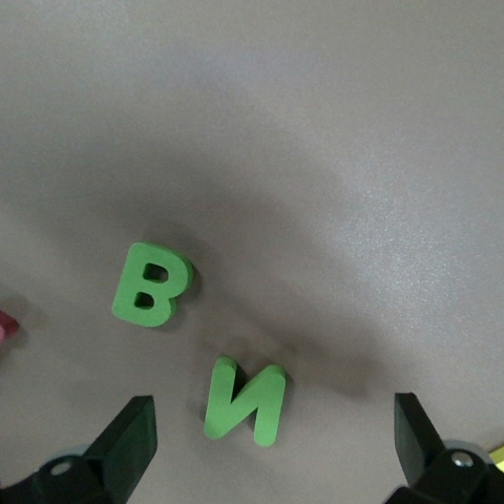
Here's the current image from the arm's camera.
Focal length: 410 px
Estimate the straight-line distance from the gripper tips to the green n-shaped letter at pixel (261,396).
0.6 cm.

